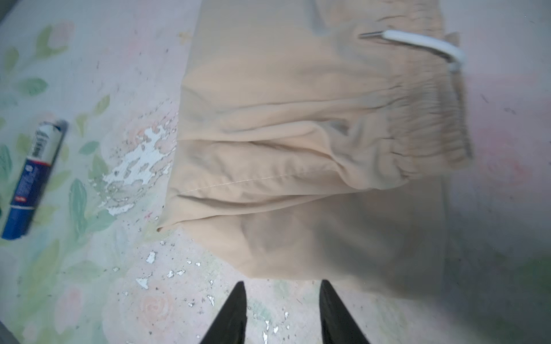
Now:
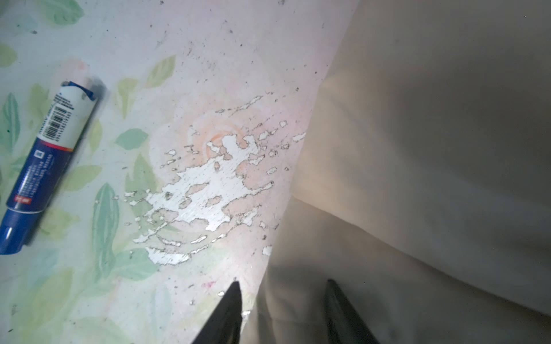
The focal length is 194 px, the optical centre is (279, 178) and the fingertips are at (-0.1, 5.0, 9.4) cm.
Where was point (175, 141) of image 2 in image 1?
[116, 141]
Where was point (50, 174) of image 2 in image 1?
[38, 180]
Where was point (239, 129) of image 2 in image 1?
[153, 123]
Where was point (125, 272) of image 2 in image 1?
[95, 227]
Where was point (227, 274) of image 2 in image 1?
[158, 205]
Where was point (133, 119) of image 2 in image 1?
[88, 136]
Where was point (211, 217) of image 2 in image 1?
[144, 177]
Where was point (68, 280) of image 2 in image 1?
[57, 247]
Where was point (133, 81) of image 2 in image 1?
[85, 114]
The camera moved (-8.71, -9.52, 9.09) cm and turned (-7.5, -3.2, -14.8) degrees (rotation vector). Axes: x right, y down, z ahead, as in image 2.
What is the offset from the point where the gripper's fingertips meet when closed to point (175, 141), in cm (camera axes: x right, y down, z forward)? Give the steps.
In image 1: (116, 141)
Lens distortion: small
With the camera's turn undone = (116, 141) rotated by (7.5, 3.2, 14.8) degrees = (144, 76)
Parallax in y = 76 - 141 = -65 px
Pixels from centre = 76 - 178 = -102 px
Depth = (focal length * move down - pixels from centre * move ahead) / parallax = (194 * (-9.52) - (-102) * 9.09) / (-65) = (-1846.88 - (-927.18)) / (-65) = -919.7 / (-65) = 14.1 cm
Right of the camera ~ -7.6 cm
Down from the camera ~ -2.5 cm
From the fingertips = (right, down, depth) - fingertips = (-7.6, -2.5, 14.1) - (-0.1, 5.0, 9.4) = (-7.5, -7.5, 4.7) cm
Between the fingers? no
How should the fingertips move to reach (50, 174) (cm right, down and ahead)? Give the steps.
In image 1: (38, 180)
Lens distortion: small
With the camera's turn undone = (38, 180) rotated by (7.5, 3.2, 14.8) degrees = (68, 97)
Parallax in y = 97 - 174 = -77 px
Pixels from centre = 97 - 178 = -81 px
Depth = (focal length * move down - pixels from centre * move ahead) / parallax = (194 * (-9.52) - (-81) * 9.09) / (-77) = (-1846.88 - (-736.29)) / (-77) = -1110.59 / (-77) = 14.4 cm
Right of the camera = (x - centre x) * depth / focal length = (50 - 279) * 14.4 / 194 = -17.0 cm
Down from the camera = (y - centre y) * depth / focal length = (174 - 178) * 14.4 / 194 = -0.3 cm
From the fingertips = (right, down, depth) - fingertips = (-17.0, -0.3, 14.4) - (-0.1, 5.0, 9.4) = (-16.9, -5.3, 5.0) cm
Between the fingers? no
